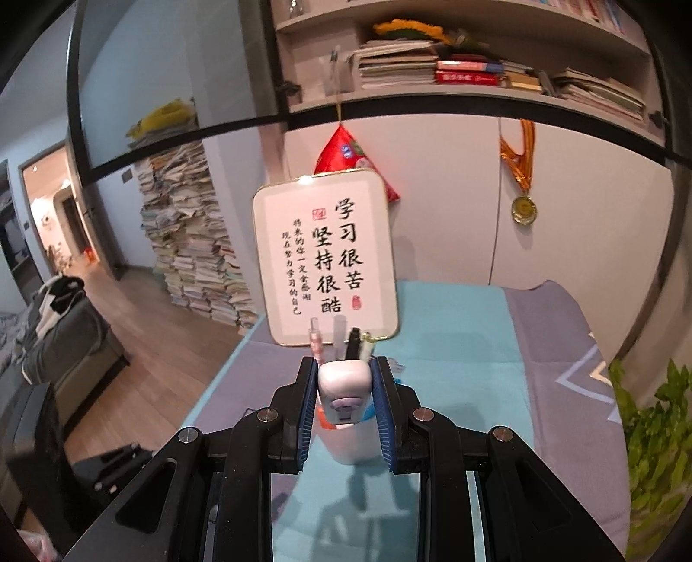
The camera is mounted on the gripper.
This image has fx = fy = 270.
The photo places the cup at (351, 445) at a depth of 21 centimetres.
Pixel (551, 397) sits 24 centimetres from the camera.
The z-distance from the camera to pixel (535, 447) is 20 centimetres.
